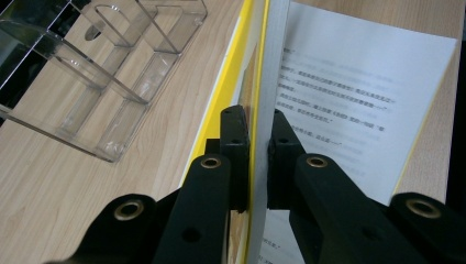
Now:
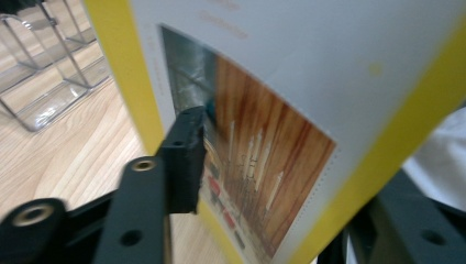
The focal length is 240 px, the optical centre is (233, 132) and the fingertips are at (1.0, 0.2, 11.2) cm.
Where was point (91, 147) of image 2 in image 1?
[164, 170]
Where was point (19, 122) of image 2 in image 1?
[100, 155]
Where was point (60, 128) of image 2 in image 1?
[134, 152]
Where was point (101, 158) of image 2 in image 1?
[175, 182]
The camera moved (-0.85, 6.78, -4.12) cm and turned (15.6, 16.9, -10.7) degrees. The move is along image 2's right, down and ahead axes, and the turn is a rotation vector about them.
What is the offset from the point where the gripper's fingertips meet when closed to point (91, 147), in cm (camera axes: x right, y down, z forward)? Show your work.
Same point in image 1: (164, 170)
Lens distortion: small
With the camera's turn undone = (164, 170) rotated by (-15.6, -16.9, 10.7) degrees = (52, 229)
Parallax in y = 229 - 147 = 82 px
Pixels from centre = 229 - 132 = 97 px
Depth = (focal length * move down - pixels from centre * move ahead) / parallax = (240 * 6.78 - 97 * (-4.12)) / 82 = (1627.2 - (-399.64)) / 82 = 2026.84 / 82 = 24.7 cm
Right of the camera = (x - centre x) * depth / focal length = (91 - 233) * 24.7 / 240 = -14.6 cm
Down from the camera = (y - centre y) * depth / focal length = (147 - 132) * 24.7 / 240 = 1.5 cm
Offset = (right, down, depth) - fingertips = (-14.6, 1.5, 24.7) - (1.0, 0.2, 11.2) = (-15.6, 1.3, 13.5) cm
Between the fingers? no
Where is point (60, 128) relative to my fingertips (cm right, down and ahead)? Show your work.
Same point in image 1: (134, 152)
Lens distortion: small
With the camera's turn undone = (134, 152) rotated by (-15.6, -16.9, 10.7) degrees = (17, 200)
Parallax in y = 200 - 128 = 72 px
Pixels from centre = 200 - 132 = 68 px
Depth = (focal length * move down - pixels from centre * move ahead) / parallax = (240 * 6.78 - 68 * (-4.12)) / 72 = (1627.2 - (-280.16)) / 72 = 1907.36 / 72 = 26.5 cm
Right of the camera ~ -19.3 cm
Down from the camera ~ -0.5 cm
Offset = (right, down, depth) - fingertips = (-19.3, -0.5, 26.5) - (1.0, 0.2, 11.2) = (-20.3, -0.7, 15.3) cm
Between the fingers? no
